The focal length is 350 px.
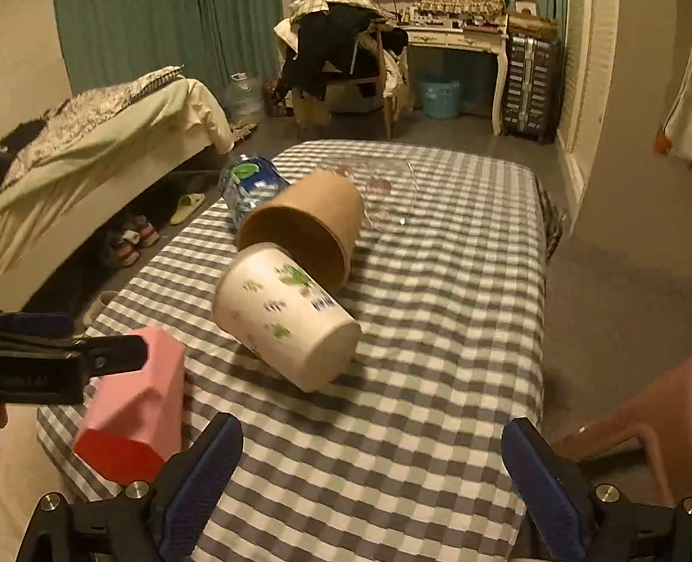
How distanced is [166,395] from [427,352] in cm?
16.5

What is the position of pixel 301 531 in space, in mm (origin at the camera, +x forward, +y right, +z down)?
(145, -26, 127)

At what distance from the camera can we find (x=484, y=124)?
6.979 ft

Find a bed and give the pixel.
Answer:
[90, 133]

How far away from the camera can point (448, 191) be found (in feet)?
1.282

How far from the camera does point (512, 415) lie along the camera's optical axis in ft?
0.582

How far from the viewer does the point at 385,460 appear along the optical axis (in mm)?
171

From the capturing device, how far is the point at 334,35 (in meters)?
1.290

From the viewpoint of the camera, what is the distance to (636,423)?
0.283 metres

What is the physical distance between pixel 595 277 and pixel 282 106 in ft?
8.217

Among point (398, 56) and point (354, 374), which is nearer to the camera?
point (354, 374)

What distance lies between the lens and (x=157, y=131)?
1.201 metres

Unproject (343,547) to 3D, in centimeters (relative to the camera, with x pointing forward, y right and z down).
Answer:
(13.7, -0.4, 13.2)

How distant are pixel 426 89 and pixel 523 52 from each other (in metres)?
0.765

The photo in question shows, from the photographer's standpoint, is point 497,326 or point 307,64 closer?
point 497,326

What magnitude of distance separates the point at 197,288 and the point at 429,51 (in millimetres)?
2573

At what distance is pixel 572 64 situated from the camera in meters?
1.418

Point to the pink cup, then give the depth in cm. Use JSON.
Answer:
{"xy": [138, 399], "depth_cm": 15.6}

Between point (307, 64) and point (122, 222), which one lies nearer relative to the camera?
point (122, 222)
